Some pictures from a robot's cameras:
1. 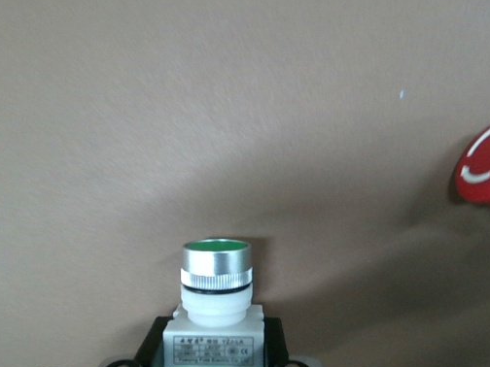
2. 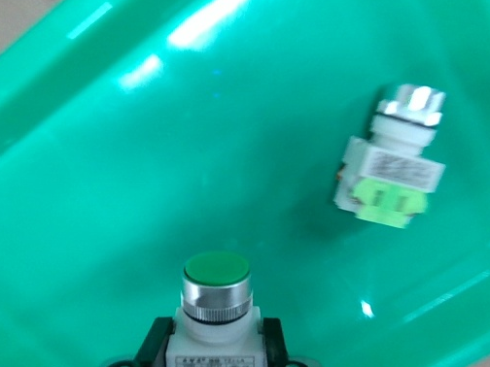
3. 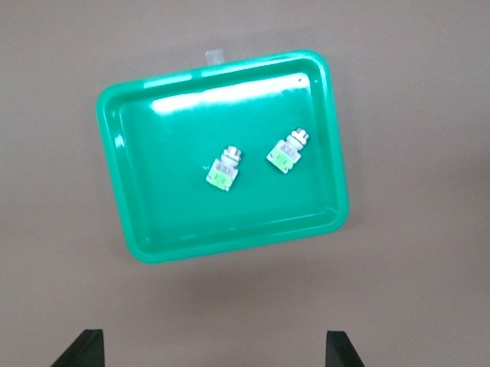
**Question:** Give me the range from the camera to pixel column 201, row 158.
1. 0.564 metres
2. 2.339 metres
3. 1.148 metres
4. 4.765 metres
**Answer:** 1.

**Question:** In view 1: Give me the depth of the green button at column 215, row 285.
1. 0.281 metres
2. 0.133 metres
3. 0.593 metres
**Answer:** 2.

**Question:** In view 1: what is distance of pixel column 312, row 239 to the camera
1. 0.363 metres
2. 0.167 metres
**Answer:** 2.

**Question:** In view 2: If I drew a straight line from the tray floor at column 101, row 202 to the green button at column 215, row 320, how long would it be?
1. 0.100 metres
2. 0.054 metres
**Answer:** 1.

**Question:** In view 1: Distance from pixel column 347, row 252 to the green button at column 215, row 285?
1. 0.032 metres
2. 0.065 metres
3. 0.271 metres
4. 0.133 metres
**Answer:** 2.

